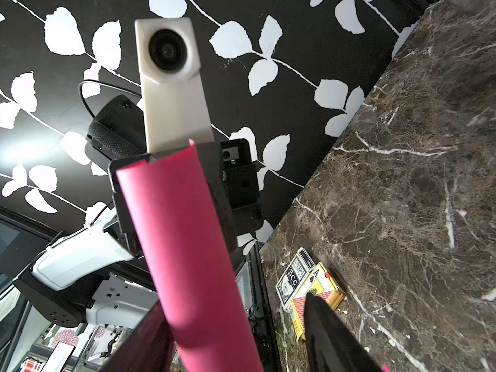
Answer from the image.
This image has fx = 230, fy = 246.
<question>Lining up with the pink paper at (193, 258) — what's the left/right and up/down move for the gripper?
Options: 1 cm to the left, 3 cm down | 1 cm to the left, 3 cm up</question>
<answer>1 cm to the left, 3 cm up</answer>
